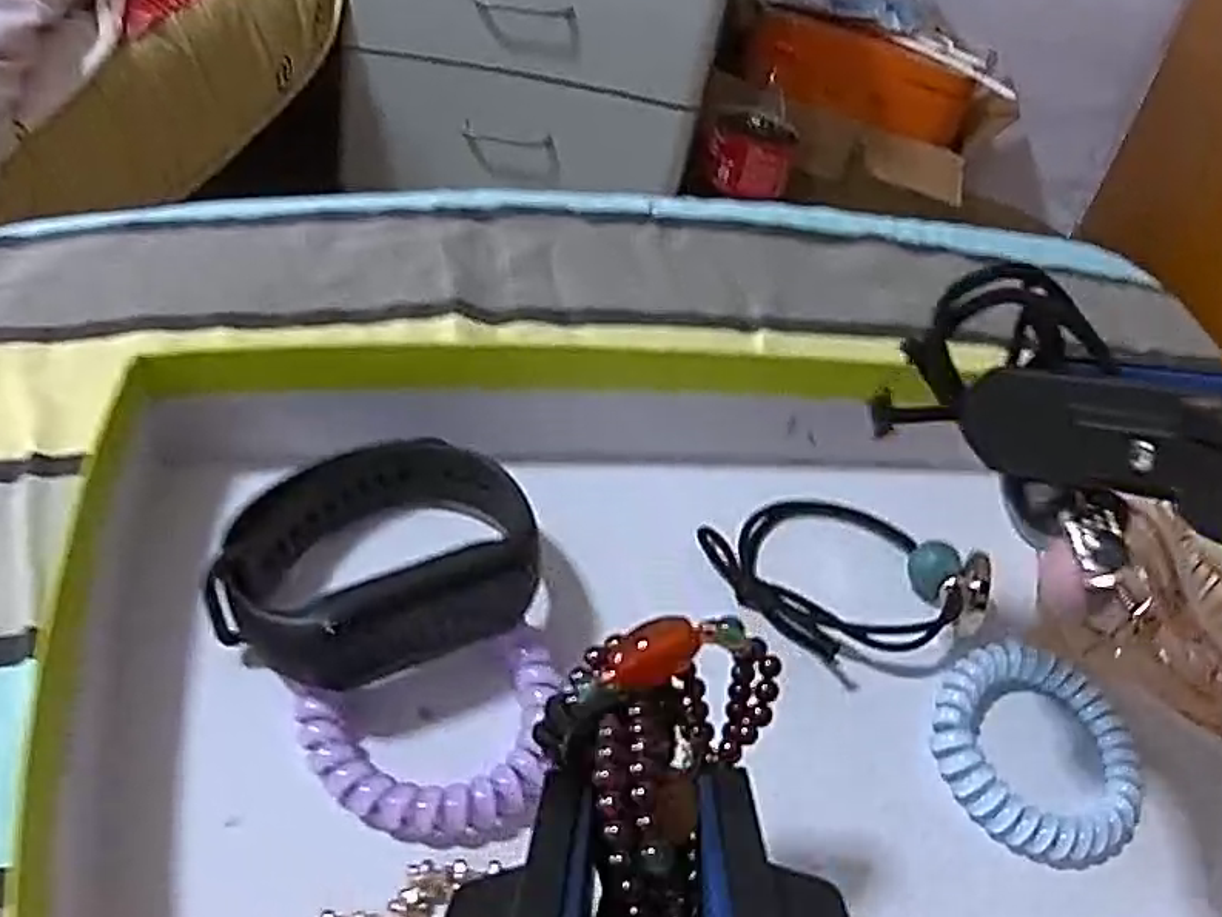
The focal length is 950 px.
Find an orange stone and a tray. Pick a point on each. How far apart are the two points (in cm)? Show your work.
Orange stone: at (666, 644), depth: about 11.9 cm
Tray: at (177, 853), depth: about 14.8 cm
Offset in the image plane: about 9.5 cm
Depth offset = 14.8 - 11.9 = 2.9 cm
Distance = sqrt(offset in the image plane^2 + depth offset^2) = sqrt(9.5^2 + 2.9^2) = 9.9 cm
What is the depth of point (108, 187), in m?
0.612
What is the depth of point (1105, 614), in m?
0.206
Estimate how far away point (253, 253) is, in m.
0.256
